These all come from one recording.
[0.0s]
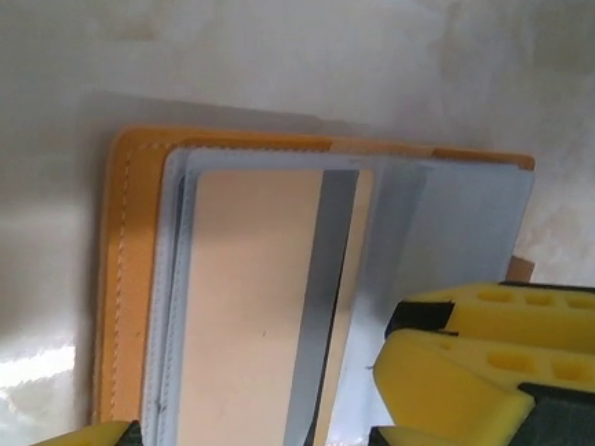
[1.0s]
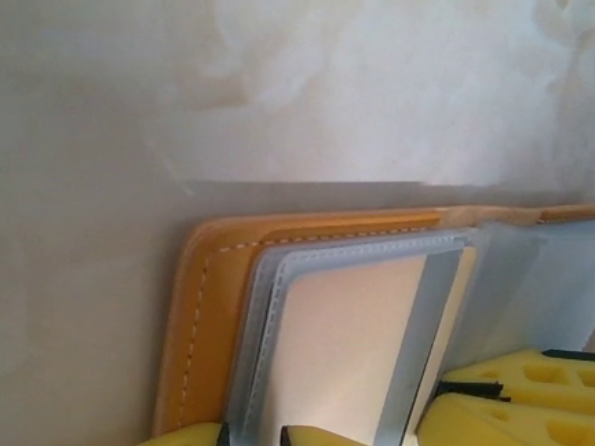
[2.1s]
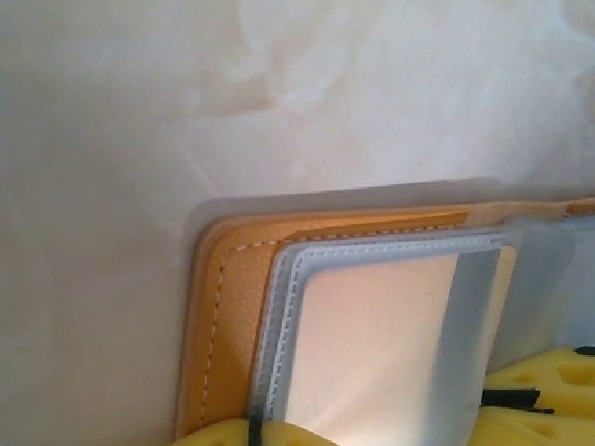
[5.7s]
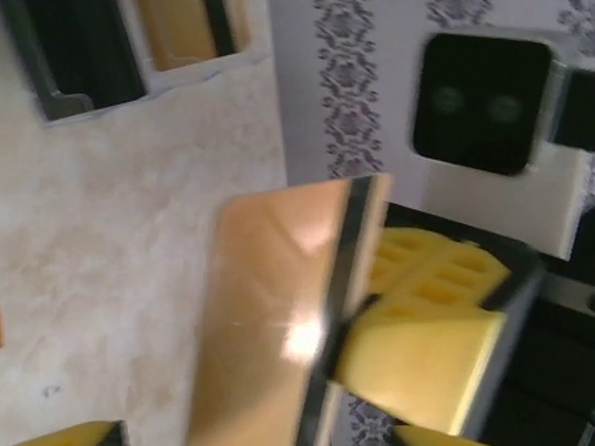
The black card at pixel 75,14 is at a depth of 26 centimetres.
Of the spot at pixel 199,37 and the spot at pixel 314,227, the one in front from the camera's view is the spot at pixel 314,227.
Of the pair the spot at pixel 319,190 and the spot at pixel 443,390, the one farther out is the spot at pixel 443,390.
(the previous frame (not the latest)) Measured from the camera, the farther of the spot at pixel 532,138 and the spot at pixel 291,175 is the spot at pixel 532,138.
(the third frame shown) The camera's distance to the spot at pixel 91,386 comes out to 7 centimetres.
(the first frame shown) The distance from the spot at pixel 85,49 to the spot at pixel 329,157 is 6 centimetres.
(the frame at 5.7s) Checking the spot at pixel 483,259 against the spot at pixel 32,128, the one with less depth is the spot at pixel 483,259.
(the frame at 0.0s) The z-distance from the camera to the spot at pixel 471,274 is 19 centimetres.
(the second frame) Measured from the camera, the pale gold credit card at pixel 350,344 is 10 centimetres away.
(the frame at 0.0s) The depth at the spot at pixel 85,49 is 10 centimetres.
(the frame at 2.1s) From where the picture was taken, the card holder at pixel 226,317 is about 8 centimetres away.
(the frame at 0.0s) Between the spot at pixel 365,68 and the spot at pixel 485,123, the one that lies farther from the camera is the spot at pixel 485,123.
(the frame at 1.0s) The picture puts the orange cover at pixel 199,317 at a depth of 8 centimetres.
